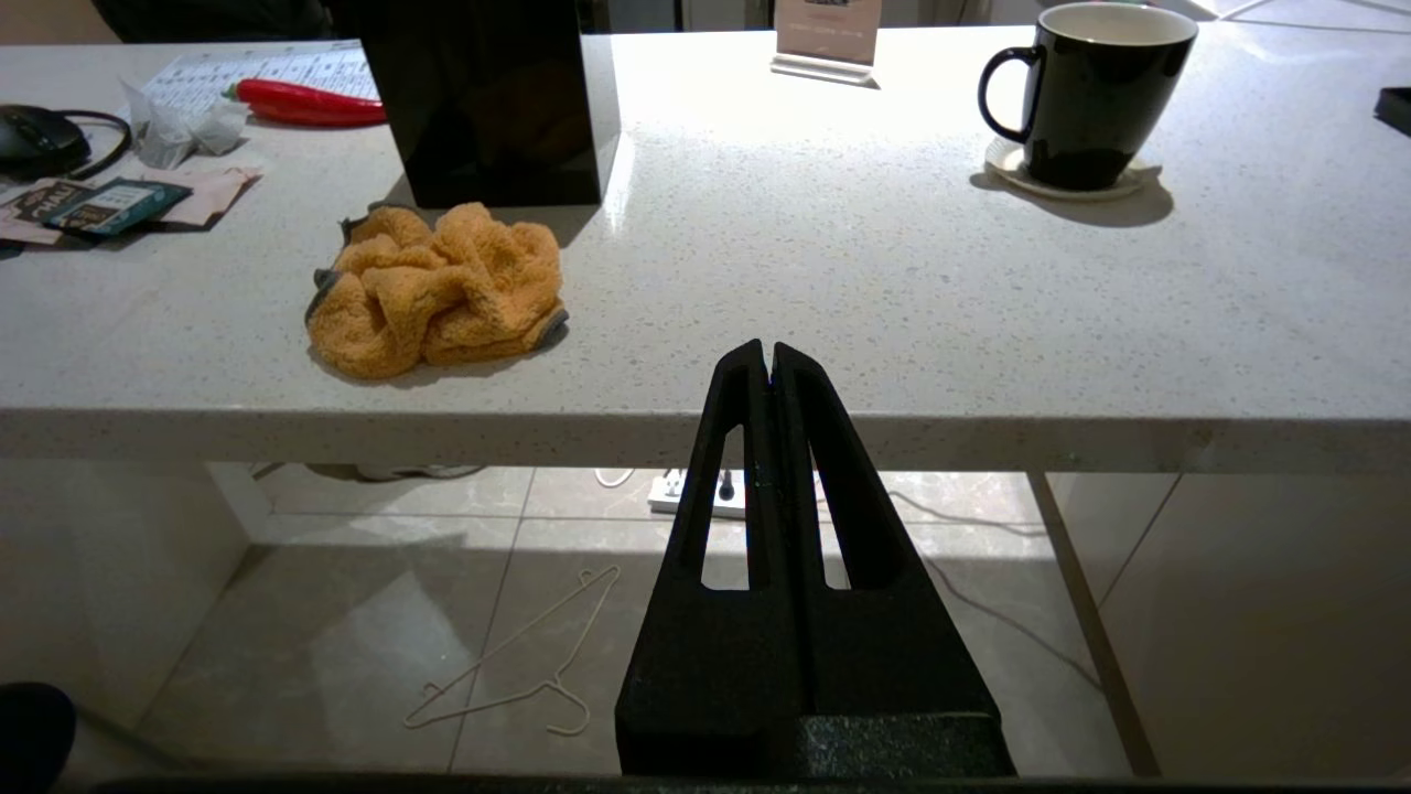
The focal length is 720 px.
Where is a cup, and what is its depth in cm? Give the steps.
Location: (1086, 94)
Opposite edges: (1011, 48), (1158, 121)
Span in the image = √((1158 − 1011)² + (121 − 48)²) = 164 px
Real span ≈ 10.5 cm
Depth = focal length × real span / span in the image = 720 × 10.5 / 164 = 46.1 cm
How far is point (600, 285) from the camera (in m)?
0.423
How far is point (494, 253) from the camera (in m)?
0.388
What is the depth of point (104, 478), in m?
1.115
